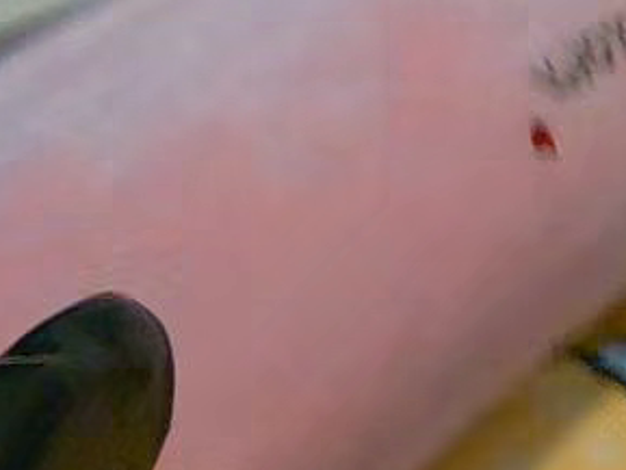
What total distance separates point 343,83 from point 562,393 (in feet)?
0.369

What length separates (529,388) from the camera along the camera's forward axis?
262 mm

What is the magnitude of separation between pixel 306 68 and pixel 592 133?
0.081 m

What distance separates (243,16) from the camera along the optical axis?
269 millimetres

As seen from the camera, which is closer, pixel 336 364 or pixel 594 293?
pixel 336 364

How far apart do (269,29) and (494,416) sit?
0.432ft

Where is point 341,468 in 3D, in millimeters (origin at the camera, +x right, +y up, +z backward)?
(6, -51, -189)

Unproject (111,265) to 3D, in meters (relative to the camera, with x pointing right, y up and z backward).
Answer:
(-0.044, -0.007, -0.199)

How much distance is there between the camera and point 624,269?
9.69 inches

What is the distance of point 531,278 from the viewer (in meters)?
0.221

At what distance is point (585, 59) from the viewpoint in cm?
25.3

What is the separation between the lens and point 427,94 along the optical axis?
23.5 centimetres

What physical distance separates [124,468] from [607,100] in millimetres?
200

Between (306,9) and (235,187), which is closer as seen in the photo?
(235,187)

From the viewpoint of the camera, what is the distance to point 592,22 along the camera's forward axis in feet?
0.867

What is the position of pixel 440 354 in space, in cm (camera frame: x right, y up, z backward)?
(3.0, -2.8, -20.4)

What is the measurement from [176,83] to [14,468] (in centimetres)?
18.9

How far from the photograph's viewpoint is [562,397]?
25.7 centimetres

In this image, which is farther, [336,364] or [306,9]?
[306,9]

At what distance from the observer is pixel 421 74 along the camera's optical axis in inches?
9.47

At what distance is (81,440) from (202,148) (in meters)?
0.152
